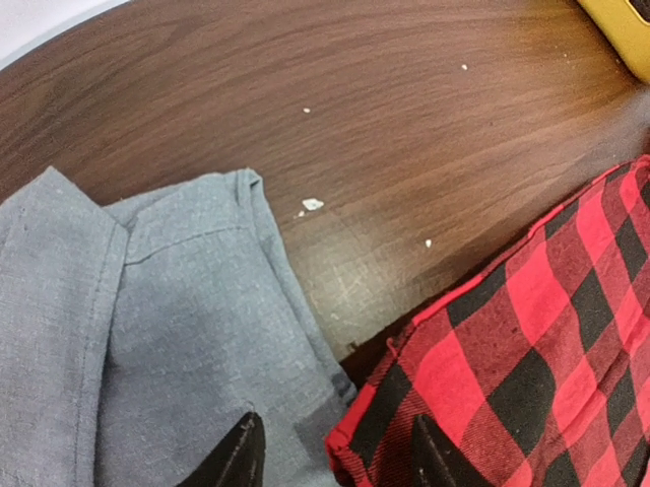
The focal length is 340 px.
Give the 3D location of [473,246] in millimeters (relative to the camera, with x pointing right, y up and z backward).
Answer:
(68, 4, -157)

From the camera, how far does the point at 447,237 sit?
155 millimetres

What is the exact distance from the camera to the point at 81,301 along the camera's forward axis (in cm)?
8.6

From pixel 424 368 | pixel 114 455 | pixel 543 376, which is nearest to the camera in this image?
pixel 114 455

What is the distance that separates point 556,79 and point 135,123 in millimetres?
290

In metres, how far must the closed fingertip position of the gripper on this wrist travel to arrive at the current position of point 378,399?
0.016

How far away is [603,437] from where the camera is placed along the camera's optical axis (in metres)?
0.149

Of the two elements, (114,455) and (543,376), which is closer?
(114,455)

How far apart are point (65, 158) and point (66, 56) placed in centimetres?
7.2

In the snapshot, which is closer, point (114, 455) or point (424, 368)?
point (114, 455)

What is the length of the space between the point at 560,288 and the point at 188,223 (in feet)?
0.608

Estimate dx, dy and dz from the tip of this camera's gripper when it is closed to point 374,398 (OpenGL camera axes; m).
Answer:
(0.011, 0.011, -0.001)

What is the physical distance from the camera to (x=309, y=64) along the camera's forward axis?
0.158 metres

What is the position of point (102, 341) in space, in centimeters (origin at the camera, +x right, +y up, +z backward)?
(-7.1, -2.7, -8.6)

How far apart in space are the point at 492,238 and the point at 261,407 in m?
0.132

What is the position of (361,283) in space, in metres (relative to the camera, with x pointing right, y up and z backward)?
(0.011, -0.012, -0.141)

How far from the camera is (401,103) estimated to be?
165mm

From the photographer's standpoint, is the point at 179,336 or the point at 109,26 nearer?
the point at 179,336

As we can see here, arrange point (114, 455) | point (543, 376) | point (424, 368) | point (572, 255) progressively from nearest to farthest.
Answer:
point (114, 455) → point (424, 368) → point (543, 376) → point (572, 255)

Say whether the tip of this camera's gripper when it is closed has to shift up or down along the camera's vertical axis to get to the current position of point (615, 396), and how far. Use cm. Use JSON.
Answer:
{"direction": "down", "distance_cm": 3.9}

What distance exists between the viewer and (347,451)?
0.256ft

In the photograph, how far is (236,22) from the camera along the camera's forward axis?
155 mm

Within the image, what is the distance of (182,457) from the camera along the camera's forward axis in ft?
0.284

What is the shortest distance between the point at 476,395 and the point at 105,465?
14.5 cm

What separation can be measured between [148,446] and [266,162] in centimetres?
11.9

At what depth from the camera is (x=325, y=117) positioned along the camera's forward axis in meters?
0.153

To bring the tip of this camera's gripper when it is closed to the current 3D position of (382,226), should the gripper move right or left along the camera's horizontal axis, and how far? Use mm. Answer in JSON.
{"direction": "right", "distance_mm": 20}
